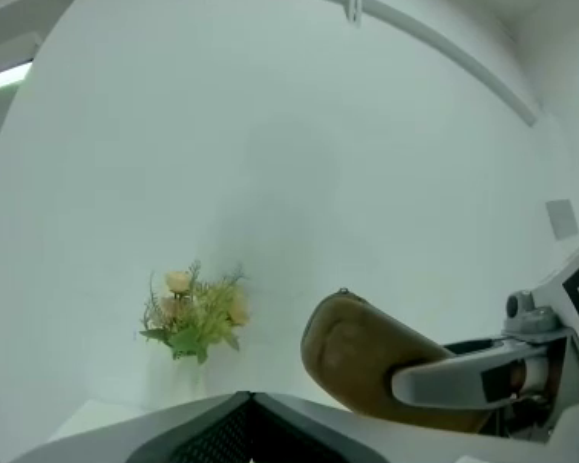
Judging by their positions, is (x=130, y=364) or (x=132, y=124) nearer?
(x=130, y=364)

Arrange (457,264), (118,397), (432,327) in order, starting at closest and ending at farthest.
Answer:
(118,397) → (432,327) → (457,264)

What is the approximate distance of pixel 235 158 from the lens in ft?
1.615

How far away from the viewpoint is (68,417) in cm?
25.6

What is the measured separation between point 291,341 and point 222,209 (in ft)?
1.024

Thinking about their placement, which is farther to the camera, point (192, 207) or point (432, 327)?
point (432, 327)

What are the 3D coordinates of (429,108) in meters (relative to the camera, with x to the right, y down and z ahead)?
(0.458, -0.413, 0.710)

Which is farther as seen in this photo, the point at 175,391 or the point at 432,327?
the point at 432,327

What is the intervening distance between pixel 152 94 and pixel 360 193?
541mm

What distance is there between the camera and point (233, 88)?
0.527 meters

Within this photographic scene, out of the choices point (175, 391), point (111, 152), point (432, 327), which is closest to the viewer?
point (175, 391)

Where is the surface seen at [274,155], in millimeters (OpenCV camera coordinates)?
(-29, -168, 518)

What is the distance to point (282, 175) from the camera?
51.4cm

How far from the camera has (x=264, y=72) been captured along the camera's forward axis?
55.9 centimetres

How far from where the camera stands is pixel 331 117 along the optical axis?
58.2 centimetres

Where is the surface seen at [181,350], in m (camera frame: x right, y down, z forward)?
(-0.137, 0.150, 0.247)

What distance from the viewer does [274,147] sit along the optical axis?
522 millimetres

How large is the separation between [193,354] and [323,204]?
404 mm

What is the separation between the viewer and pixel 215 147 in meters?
0.485

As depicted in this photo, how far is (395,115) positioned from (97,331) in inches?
36.47

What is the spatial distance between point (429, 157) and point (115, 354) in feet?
3.109

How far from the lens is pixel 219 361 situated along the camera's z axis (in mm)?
401

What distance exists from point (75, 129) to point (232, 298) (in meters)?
0.553
